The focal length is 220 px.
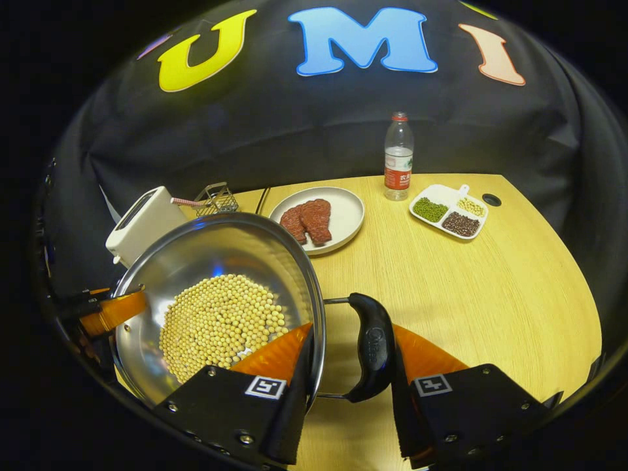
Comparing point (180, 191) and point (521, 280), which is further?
point (180, 191)

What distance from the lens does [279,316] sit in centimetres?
19.0

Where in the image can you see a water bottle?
(398,157)

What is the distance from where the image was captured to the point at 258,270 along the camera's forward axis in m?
0.222

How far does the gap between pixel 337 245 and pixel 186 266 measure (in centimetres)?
25.1

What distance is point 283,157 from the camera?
54.8cm

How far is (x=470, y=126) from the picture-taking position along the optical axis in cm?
37.8

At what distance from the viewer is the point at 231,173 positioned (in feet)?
1.907

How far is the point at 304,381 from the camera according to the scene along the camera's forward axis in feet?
0.248

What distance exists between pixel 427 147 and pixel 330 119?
276mm

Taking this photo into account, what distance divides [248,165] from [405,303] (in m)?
0.560

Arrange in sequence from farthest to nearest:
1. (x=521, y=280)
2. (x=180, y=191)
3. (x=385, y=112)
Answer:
(x=180, y=191)
(x=385, y=112)
(x=521, y=280)

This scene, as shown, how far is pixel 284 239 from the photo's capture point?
17.2cm

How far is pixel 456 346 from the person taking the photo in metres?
0.198

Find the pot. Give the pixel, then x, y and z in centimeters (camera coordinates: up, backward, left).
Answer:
(220, 255), at (-2.7, -24.0, 11.7)

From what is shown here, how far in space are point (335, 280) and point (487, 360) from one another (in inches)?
11.35

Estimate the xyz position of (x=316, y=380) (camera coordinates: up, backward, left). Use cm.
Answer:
(-8.5, -8.5, 0.2)

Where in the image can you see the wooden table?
[500,294]

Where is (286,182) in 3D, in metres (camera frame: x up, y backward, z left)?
(0.180, -0.608, 0.085)

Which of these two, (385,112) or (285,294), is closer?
(285,294)
